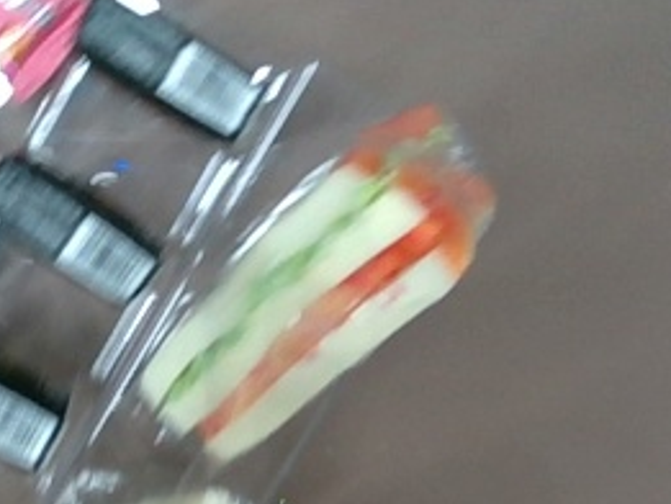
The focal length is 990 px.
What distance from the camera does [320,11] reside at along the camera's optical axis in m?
0.52

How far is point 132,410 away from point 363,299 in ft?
0.87

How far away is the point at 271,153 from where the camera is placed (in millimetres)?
523

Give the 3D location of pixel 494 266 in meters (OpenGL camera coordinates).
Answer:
(0.084, -0.009, -0.549)

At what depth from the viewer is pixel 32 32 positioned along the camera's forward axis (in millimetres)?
437

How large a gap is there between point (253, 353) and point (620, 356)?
30.1 centimetres

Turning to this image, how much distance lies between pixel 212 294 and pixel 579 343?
0.945 ft

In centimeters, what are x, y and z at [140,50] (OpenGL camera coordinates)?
(-7.3, 7.4, -36.9)

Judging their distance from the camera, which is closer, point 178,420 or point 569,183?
point 178,420

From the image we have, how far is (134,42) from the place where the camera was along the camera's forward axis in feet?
1.21

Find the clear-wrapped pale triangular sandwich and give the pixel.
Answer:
(322, 286)

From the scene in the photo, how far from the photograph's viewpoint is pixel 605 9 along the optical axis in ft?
1.80

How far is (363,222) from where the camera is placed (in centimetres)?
28.2

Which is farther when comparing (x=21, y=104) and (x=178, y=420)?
(x=21, y=104)

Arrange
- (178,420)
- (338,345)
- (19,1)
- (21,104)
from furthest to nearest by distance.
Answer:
1. (21,104)
2. (19,1)
3. (178,420)
4. (338,345)

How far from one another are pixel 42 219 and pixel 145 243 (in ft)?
0.13

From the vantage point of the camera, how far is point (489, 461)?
0.56 m

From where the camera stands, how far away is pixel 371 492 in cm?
54.9
